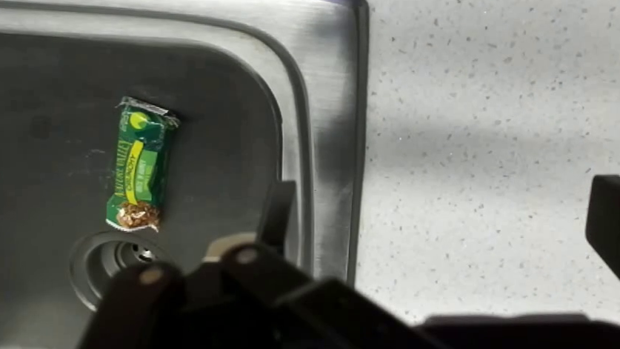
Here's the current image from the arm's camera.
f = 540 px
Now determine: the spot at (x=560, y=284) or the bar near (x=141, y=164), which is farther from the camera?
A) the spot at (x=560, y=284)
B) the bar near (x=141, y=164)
B
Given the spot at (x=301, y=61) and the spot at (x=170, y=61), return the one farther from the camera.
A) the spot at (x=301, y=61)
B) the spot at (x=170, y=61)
B
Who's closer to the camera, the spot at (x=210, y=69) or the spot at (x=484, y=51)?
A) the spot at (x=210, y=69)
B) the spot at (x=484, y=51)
B
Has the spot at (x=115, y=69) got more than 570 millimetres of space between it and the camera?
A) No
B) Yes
A
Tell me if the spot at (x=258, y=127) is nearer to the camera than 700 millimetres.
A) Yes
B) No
A
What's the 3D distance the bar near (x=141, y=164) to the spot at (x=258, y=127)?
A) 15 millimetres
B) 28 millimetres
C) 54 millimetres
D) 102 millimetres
D
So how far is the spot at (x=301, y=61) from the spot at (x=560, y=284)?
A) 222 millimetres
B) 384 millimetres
A
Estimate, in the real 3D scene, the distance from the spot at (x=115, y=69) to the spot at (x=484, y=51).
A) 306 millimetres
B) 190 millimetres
A
